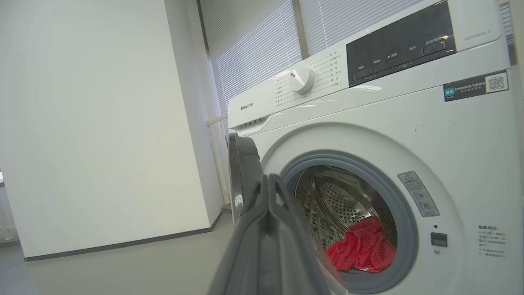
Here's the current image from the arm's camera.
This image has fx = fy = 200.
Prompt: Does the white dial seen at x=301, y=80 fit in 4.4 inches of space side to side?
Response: Yes.

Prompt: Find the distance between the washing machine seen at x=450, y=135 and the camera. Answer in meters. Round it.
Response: 0.27 meters.

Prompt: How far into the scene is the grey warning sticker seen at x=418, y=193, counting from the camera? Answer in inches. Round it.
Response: 12 inches.

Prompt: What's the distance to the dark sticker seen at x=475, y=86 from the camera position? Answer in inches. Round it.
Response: 10 inches.

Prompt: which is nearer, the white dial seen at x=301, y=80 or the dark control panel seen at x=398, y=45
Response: The dark control panel.

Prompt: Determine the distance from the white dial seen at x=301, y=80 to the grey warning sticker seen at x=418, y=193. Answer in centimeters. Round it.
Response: 29 centimeters.

